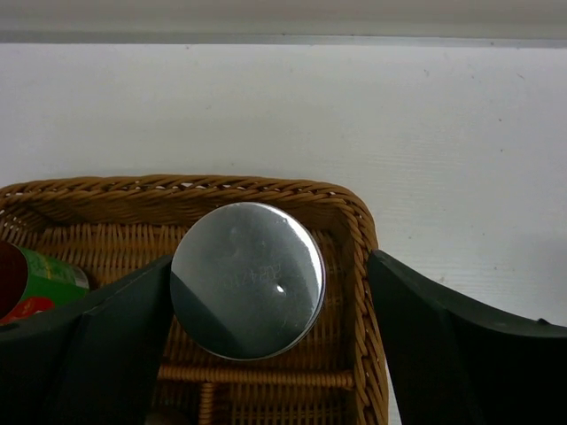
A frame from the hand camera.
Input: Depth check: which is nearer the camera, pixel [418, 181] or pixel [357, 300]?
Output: pixel [357, 300]
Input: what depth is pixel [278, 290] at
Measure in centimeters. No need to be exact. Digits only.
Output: 12
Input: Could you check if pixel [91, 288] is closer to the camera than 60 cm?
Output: yes
